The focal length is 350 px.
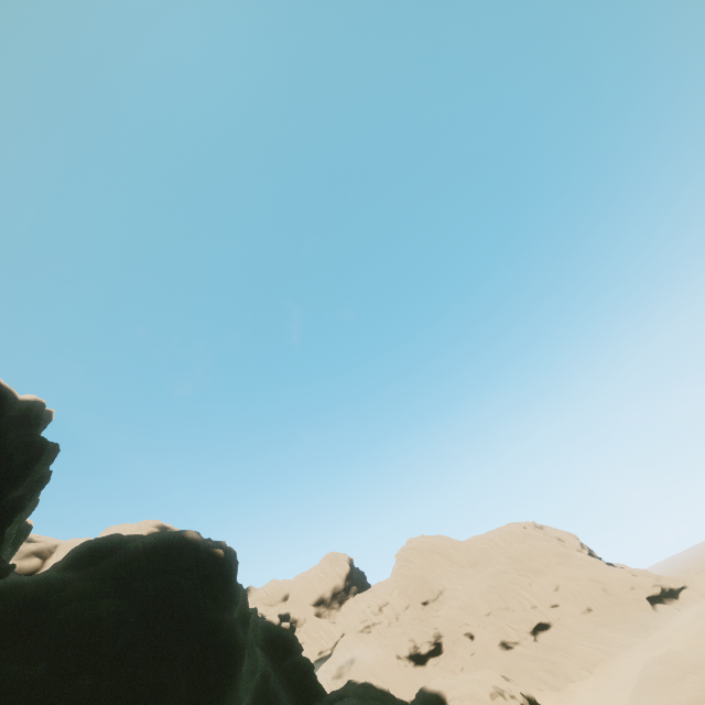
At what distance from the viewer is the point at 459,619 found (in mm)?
52406

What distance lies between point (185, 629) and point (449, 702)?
1614 cm

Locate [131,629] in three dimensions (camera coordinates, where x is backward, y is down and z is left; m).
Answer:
(-15.82, 12.43, 9.91)

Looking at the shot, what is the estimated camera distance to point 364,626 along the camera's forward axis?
197 ft

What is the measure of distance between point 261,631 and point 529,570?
41.8 meters

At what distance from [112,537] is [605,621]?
55.8 m

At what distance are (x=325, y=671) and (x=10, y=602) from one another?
181 ft

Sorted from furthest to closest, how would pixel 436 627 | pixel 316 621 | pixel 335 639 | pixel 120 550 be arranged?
pixel 316 621
pixel 335 639
pixel 436 627
pixel 120 550

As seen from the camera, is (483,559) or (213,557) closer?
(213,557)

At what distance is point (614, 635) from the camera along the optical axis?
41.9 metres

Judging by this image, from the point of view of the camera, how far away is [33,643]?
1450cm

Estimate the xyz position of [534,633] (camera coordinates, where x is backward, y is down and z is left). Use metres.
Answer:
(-46.56, 37.18, -24.08)

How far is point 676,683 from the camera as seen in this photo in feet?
81.7

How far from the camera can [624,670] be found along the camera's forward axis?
36688 millimetres

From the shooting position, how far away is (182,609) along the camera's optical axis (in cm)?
1716

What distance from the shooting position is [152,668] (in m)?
14.4

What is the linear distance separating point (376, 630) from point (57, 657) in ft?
194

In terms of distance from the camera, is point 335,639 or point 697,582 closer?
point 697,582

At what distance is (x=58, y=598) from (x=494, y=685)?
23.7 metres

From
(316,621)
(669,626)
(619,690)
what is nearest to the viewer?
(619,690)

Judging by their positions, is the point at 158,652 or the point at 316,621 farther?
the point at 316,621

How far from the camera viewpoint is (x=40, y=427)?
38625 millimetres

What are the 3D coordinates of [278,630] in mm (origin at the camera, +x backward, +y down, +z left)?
(-34969, 27593, 7376)
